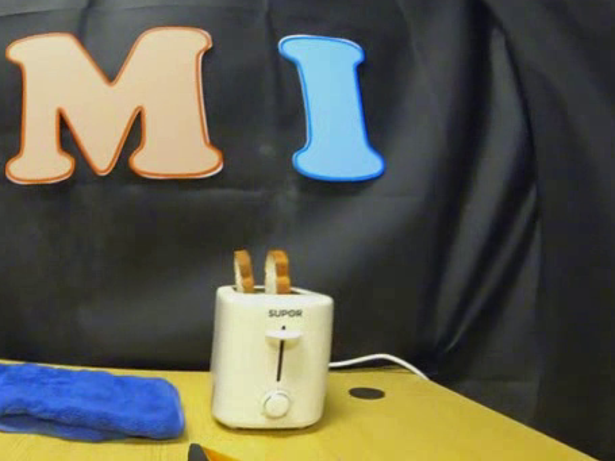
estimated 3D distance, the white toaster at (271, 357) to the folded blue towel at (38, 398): 25.2 centimetres
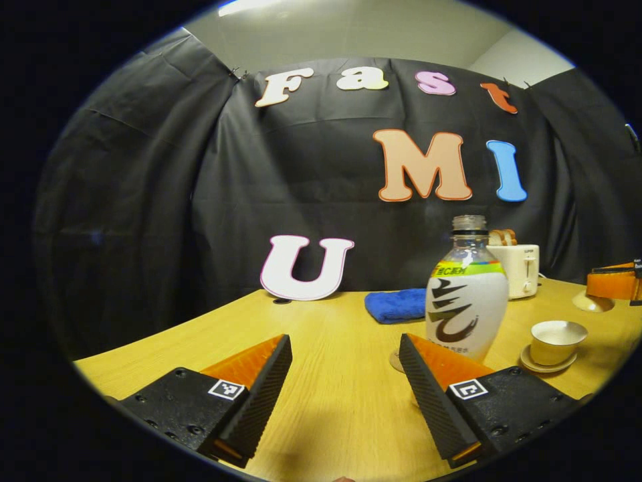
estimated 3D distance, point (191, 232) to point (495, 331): 91.7 centimetres
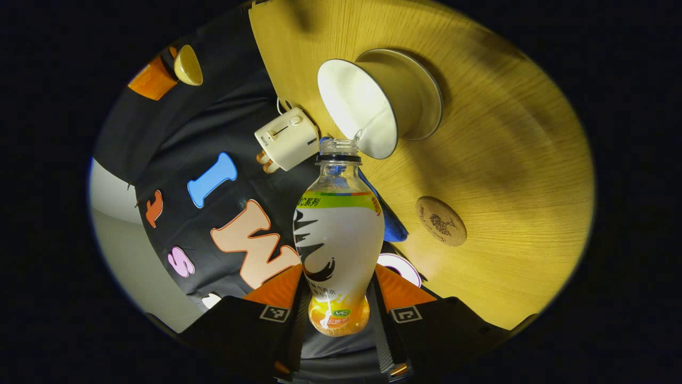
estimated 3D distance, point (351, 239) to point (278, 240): 67.8 centimetres
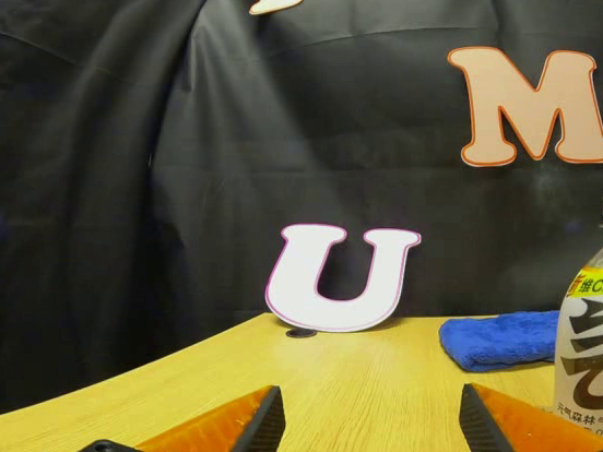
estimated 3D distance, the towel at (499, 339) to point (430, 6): 91.9 centimetres
